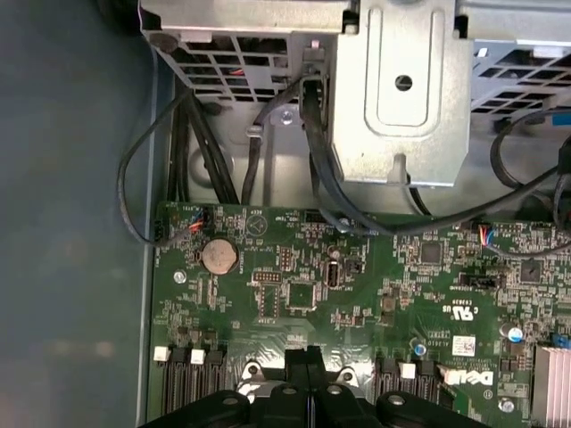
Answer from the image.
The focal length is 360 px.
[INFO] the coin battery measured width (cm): 2.0
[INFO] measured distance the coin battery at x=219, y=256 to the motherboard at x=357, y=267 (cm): 7.9
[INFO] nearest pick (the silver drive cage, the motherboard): silver drive cage
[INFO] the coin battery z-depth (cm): 20.3
